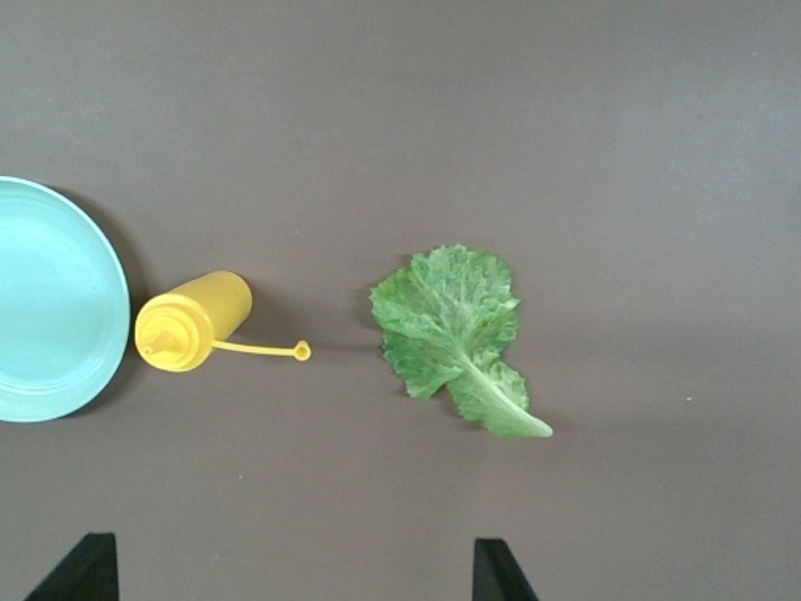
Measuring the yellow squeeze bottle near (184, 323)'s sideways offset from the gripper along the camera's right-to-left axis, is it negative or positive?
Positive.
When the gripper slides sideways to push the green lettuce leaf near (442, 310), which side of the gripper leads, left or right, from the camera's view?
Right.
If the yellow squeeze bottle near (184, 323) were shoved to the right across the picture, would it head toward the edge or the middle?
The middle.
